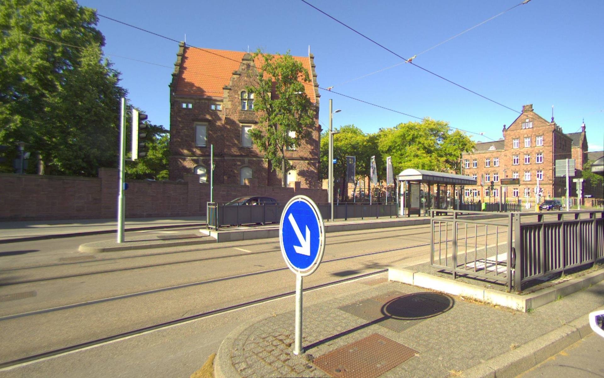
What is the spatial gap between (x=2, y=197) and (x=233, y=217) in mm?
10865

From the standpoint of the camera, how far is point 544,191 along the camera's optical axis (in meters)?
70.1

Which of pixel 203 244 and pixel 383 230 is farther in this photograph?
pixel 383 230

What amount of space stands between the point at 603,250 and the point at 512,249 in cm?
381

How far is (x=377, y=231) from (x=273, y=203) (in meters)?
4.79

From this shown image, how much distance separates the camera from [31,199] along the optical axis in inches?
574

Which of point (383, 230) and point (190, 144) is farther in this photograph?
point (190, 144)

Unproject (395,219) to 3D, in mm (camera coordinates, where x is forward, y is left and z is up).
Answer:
(16825, -4976, -1459)

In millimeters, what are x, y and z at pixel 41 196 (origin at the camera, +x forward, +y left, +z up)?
(14879, 12616, -217)

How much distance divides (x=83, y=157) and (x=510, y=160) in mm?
85511

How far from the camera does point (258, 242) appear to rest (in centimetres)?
991

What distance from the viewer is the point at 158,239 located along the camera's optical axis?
362 inches

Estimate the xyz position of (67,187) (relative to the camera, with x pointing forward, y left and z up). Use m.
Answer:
(15.59, 11.92, 0.18)

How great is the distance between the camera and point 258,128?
36767 mm

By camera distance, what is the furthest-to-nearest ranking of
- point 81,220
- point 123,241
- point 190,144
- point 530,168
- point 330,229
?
point 530,168 → point 190,144 → point 81,220 → point 330,229 → point 123,241

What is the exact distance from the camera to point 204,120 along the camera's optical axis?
36367mm

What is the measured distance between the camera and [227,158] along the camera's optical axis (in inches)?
1421

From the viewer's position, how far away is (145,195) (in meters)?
18.3

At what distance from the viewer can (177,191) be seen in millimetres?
19784

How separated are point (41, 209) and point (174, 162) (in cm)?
2142

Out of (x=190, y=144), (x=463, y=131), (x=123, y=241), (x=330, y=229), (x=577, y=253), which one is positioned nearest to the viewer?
(x=577, y=253)

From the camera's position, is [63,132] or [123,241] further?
[63,132]

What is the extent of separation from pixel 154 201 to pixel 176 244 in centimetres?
1095
